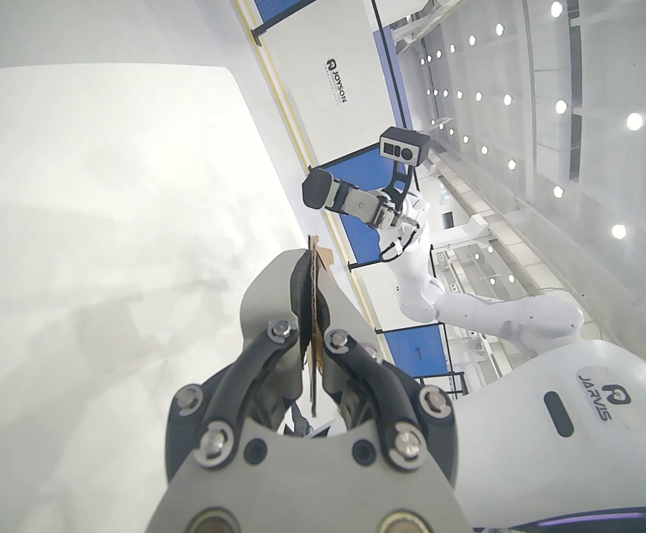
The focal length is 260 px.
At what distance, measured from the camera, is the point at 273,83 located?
262.0 cm

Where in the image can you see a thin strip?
[312,300]

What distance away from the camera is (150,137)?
1.047 ft

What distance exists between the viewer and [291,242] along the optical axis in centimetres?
68.8

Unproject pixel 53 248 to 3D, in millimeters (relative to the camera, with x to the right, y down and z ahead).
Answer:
(-229, -16, 195)

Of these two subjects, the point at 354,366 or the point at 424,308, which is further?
the point at 424,308

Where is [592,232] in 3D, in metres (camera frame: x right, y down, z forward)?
(4.225, -0.536, 3.876)

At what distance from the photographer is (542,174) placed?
14.740 ft

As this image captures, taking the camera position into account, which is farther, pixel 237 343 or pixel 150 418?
pixel 237 343

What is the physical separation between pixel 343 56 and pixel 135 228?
2989mm

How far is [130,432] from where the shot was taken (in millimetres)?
218

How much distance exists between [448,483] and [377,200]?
1.192 ft

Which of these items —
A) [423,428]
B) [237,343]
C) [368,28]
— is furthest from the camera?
[368,28]

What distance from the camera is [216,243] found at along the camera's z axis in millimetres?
402

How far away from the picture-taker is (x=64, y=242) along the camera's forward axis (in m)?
0.204

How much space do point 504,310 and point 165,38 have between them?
6.497 feet

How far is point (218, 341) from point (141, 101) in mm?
340

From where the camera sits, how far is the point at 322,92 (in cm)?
265.3
